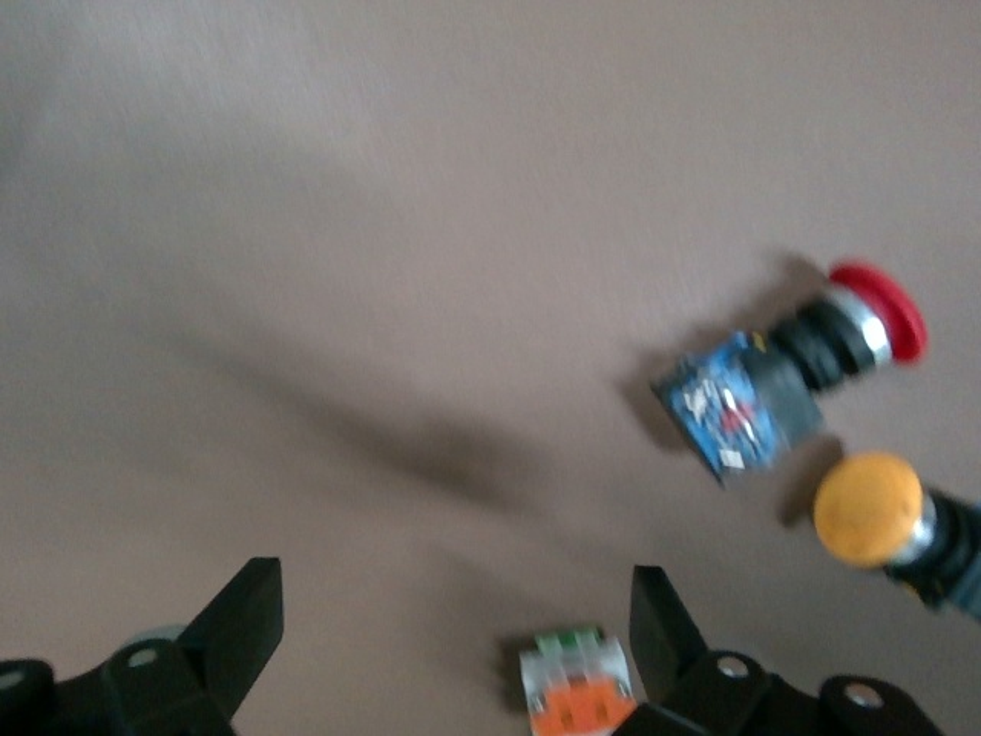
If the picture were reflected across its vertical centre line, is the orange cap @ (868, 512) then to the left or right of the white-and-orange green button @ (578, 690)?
left
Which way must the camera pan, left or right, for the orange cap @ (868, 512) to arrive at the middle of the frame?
right
